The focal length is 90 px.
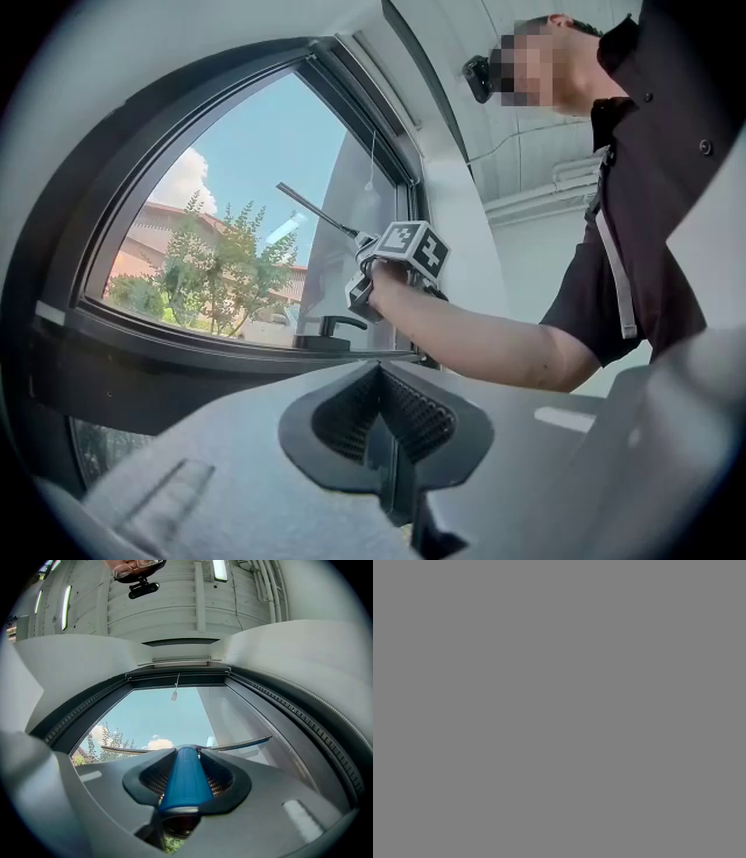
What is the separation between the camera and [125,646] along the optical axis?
475mm

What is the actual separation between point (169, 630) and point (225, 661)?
112.6 centimetres

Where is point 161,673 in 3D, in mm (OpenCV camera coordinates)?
(-165, -199, 505)

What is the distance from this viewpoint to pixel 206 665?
3.892 feet

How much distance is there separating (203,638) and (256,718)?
1289mm

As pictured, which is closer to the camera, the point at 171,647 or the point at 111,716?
the point at 111,716

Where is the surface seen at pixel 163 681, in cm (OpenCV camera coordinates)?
(-15.9, -15.8, 52.8)

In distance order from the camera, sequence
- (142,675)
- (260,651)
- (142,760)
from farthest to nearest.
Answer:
(142,675), (260,651), (142,760)

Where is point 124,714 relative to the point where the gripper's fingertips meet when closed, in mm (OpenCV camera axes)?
(-283, -16, 242)

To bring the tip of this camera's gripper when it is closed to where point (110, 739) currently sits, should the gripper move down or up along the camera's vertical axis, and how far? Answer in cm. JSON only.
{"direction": "down", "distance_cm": 6.2}

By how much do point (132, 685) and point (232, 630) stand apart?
5.685ft

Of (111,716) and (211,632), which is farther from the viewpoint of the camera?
(211,632)

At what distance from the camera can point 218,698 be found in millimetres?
464

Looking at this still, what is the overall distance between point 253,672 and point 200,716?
1.090 ft

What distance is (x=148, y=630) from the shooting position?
1.095m

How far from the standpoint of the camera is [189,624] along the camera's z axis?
110.2cm

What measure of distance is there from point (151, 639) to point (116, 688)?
1080 millimetres

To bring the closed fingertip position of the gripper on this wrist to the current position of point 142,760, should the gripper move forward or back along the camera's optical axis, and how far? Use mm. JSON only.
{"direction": "back", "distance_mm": 45}

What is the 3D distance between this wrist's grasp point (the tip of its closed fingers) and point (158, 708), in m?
0.319

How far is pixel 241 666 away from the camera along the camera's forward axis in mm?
457

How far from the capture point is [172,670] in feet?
1.645

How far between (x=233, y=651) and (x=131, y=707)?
73.8cm

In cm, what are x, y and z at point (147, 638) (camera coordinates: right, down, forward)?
(-59.8, -97.9, 100.6)

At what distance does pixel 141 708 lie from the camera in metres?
0.391

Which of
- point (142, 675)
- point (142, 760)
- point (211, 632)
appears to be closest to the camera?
point (142, 760)

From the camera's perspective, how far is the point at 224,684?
1.872 ft

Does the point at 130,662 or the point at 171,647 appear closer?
the point at 130,662
